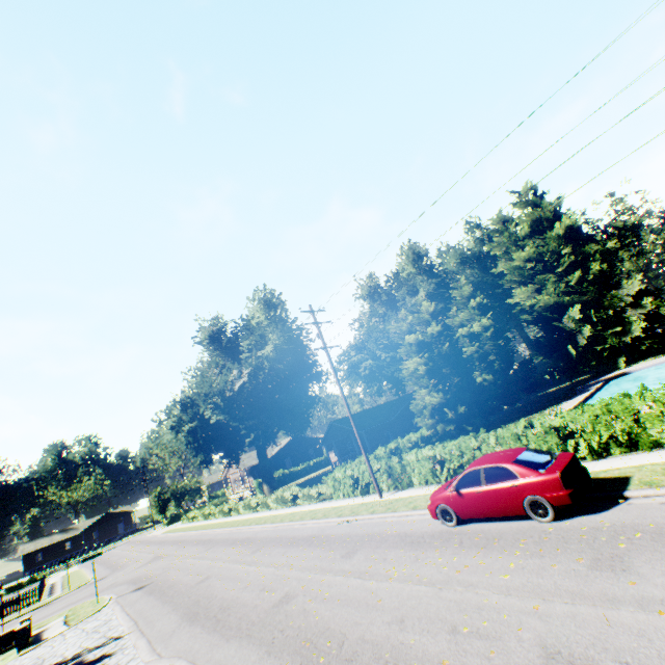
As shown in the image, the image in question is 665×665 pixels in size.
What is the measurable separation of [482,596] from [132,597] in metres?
19.1

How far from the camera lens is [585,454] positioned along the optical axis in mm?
12359

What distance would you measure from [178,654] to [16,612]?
1208 inches

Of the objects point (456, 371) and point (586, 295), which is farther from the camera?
point (586, 295)

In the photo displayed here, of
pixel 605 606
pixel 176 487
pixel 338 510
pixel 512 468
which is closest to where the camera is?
pixel 605 606

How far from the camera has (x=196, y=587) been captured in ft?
48.4

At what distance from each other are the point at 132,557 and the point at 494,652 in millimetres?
41183

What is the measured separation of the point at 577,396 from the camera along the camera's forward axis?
91.6ft

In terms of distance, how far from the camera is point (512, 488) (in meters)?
9.17

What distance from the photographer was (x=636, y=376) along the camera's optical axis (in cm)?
3164

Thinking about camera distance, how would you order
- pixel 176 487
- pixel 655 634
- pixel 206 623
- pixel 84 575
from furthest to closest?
1. pixel 176 487
2. pixel 84 575
3. pixel 206 623
4. pixel 655 634

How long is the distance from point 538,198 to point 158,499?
3065 inches

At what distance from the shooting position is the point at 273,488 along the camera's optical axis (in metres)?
39.9

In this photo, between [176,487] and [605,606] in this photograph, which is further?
[176,487]

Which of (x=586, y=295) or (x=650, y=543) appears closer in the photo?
(x=650, y=543)

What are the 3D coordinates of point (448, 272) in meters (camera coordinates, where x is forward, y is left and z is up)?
(54.19, -18.88, 9.74)

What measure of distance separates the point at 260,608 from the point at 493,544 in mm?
7122

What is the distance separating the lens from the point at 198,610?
465 inches

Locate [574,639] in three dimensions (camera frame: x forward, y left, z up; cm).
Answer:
(488, -354, -450)

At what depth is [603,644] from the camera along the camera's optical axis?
4.62 metres

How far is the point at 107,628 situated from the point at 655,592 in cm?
1853

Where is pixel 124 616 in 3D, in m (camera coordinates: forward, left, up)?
(14.51, 9.09, -12.40)

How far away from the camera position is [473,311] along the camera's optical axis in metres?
40.8
